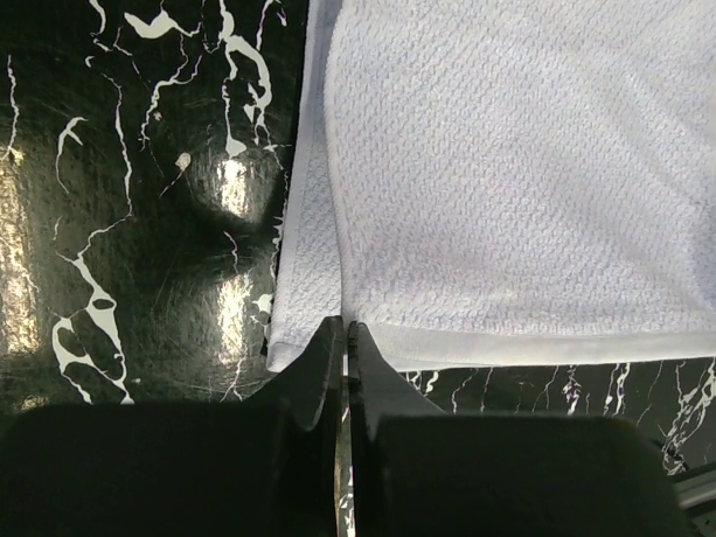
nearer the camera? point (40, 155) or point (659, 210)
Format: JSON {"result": "point (40, 155)"}
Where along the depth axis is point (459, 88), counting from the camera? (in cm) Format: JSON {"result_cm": 20.7}
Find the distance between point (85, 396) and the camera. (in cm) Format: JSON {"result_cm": 18.7}
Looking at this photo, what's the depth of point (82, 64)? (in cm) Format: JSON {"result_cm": 15.6}
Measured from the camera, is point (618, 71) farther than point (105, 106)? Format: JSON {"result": true}
